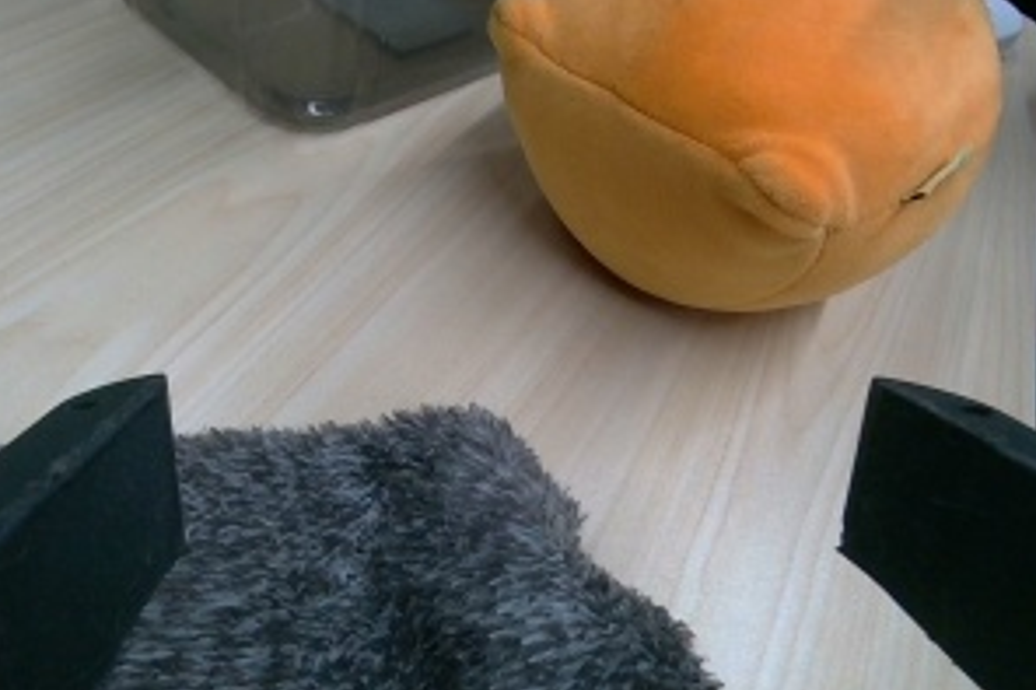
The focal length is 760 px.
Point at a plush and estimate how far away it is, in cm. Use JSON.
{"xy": [750, 78], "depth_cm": 17.3}
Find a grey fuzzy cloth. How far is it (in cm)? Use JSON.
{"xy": [390, 628], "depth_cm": 14.4}
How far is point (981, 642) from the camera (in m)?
0.070
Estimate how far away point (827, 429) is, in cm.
22.0
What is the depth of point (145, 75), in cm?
27.1
